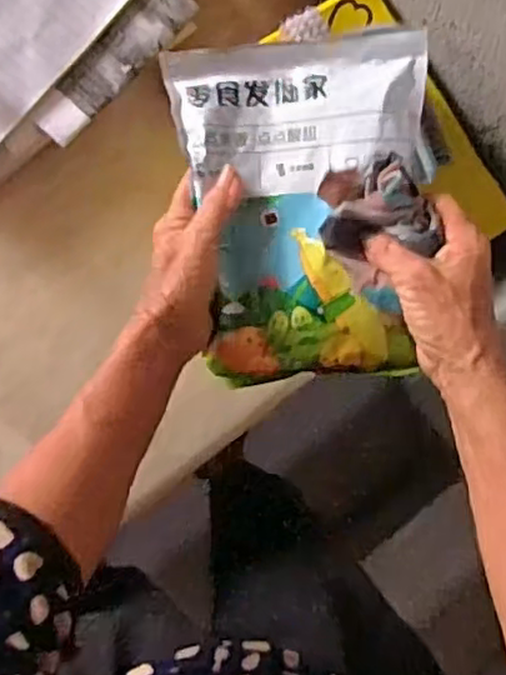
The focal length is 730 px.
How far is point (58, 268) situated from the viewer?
26.36 inches

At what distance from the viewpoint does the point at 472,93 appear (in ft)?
1.872

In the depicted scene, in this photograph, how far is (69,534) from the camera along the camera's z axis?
38.5 cm

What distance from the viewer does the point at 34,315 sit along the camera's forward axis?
0.677 meters

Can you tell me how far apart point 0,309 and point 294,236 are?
32.2cm

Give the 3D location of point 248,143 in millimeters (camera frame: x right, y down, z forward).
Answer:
(-3, -129, 469)

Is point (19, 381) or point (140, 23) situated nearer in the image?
point (140, 23)

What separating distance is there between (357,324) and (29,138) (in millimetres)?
339

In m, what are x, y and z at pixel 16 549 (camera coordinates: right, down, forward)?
(-0.104, 0.090, 0.357)

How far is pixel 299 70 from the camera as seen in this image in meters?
0.461

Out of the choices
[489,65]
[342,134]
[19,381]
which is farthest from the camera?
[19,381]

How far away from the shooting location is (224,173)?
18.03 inches

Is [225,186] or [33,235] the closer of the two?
[225,186]

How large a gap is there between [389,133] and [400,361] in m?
0.149

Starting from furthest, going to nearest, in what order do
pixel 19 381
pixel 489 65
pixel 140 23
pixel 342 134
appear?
1. pixel 19 381
2. pixel 140 23
3. pixel 489 65
4. pixel 342 134

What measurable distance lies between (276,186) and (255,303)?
0.076 m

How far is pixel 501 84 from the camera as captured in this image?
52.5 cm

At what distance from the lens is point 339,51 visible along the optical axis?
455 mm

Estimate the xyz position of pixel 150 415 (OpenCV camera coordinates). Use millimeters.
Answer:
(-58, 41, 441)

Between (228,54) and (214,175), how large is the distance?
85 mm

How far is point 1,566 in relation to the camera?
0.352 metres

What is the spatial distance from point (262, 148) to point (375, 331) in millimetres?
140
